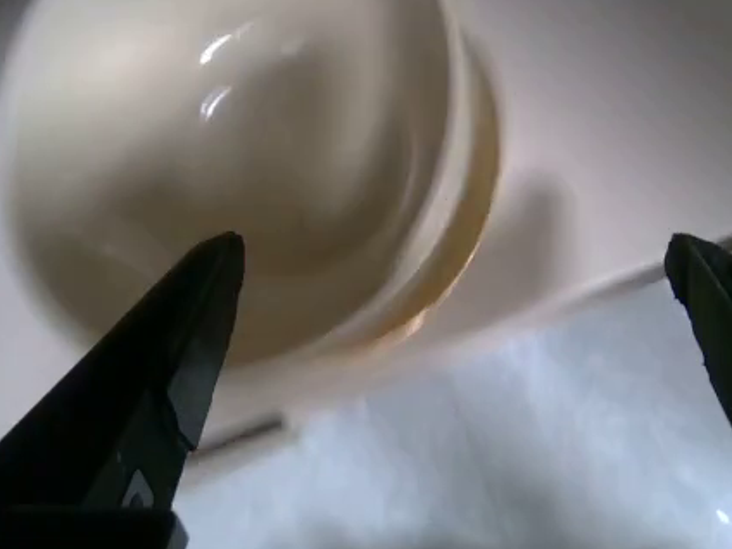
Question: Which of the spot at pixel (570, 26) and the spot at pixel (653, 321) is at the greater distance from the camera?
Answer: the spot at pixel (653, 321)

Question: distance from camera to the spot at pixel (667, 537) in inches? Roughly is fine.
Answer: 20 in

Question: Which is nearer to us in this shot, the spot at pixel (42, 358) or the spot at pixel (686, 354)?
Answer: the spot at pixel (42, 358)

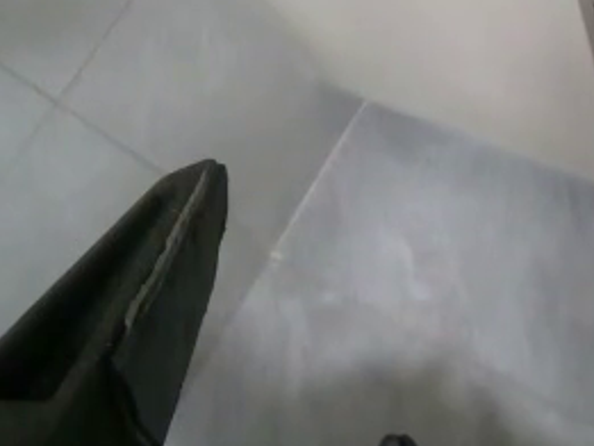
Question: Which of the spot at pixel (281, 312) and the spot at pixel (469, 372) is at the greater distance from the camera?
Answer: the spot at pixel (281, 312)

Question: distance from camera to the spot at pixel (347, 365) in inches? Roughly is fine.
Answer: 36 in

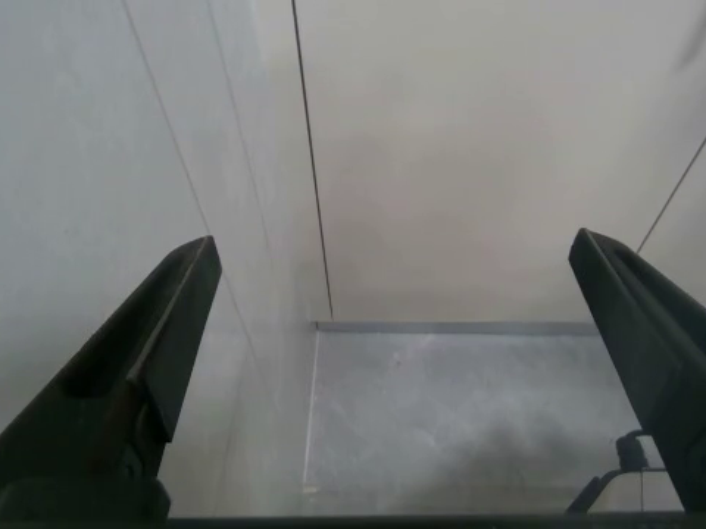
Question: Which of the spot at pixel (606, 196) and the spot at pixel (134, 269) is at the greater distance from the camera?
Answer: the spot at pixel (606, 196)

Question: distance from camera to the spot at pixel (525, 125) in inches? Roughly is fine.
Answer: 18 in

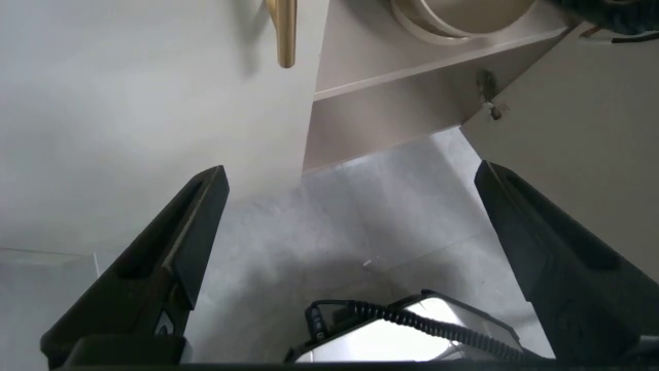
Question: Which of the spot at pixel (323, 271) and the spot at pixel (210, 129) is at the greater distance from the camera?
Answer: the spot at pixel (323, 271)

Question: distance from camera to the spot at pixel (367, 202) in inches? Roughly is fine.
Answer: 30 in

